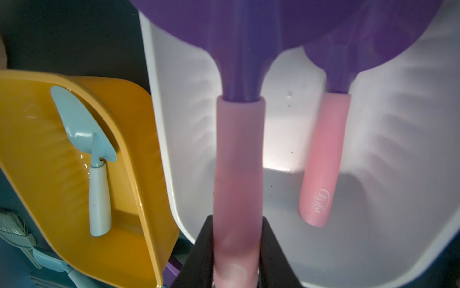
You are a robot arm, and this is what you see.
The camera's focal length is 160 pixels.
From the camera's view, which side of the pink handle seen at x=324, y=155 should you push, left or right, to slide it away from the light blue shovel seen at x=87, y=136?
Left.
If a depth image from this camera shows near things brighter, would the pink handle appear brighter than the light blue shovel?
Yes.
Which half of the frame is the worse place to drop a tool that must not touch the pink handle, right or left?
Right.
If the camera moved only as far as the pink handle is away, would it still fall short of the light blue shovel?
Yes.
Suppose someone pokes the light blue shovel so it slides left in the picture; does it go away from the centre or toward the centre of the frame?
Away from the centre.
